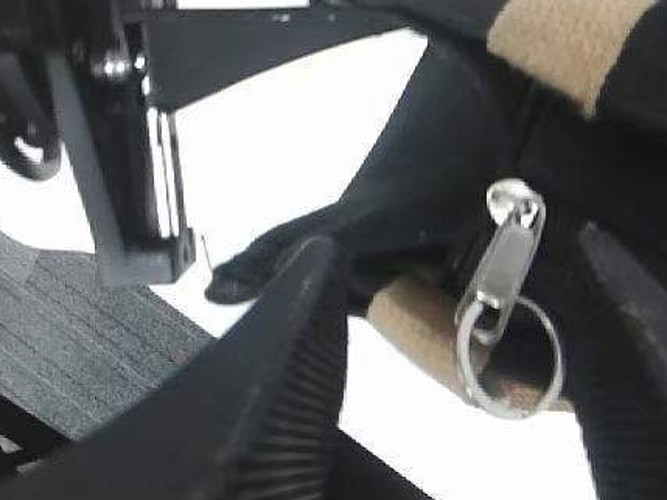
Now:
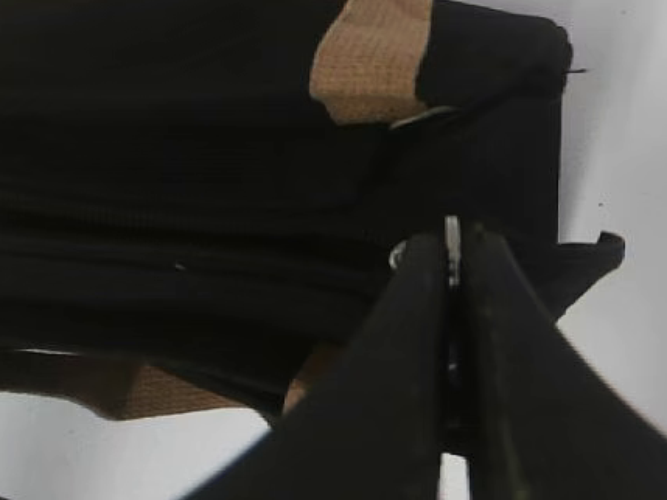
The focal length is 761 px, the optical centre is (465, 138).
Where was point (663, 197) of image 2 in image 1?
out of view
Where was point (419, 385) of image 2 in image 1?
on the gripper
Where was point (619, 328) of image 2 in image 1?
out of view
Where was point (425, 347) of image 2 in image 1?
on the gripper
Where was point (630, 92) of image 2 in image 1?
out of view
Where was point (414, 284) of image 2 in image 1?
on the gripper
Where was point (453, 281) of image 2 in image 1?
on the gripper
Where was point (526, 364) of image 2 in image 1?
on the gripper
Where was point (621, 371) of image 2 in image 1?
out of view
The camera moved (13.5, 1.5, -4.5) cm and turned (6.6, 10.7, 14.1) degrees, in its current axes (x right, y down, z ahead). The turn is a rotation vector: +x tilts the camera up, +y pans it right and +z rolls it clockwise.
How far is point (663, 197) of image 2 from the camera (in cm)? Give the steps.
Match in image 1: out of view, so can't triangulate
Estimated depth ~ 36.9 cm
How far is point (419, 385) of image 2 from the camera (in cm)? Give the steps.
Match in image 1: it moves with the camera, so can't triangulate
Estimated depth ~ 7.8 cm
